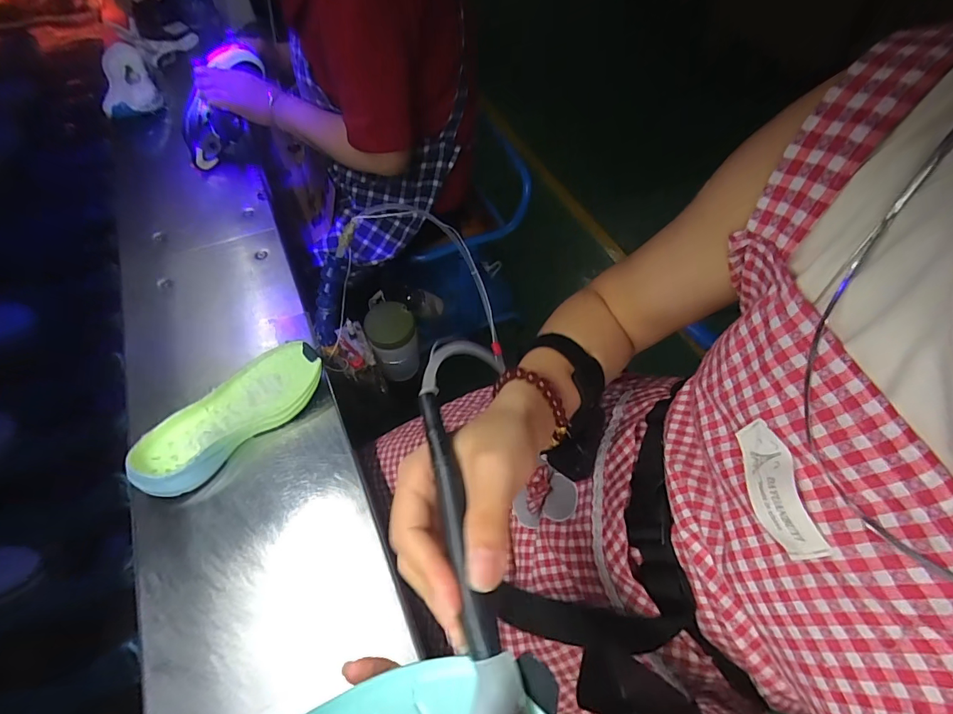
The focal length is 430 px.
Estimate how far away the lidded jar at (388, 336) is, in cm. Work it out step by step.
Opposite edges: (379, 301), (410, 378)
True size: about 13.6 cm
Size in the image = sqrt((410 - 379)^2 + (378 - 301)^2) = 83 px
Depth = focal length * true size / size in the image = 430 * 13.6 / 83 = 70.5 cm
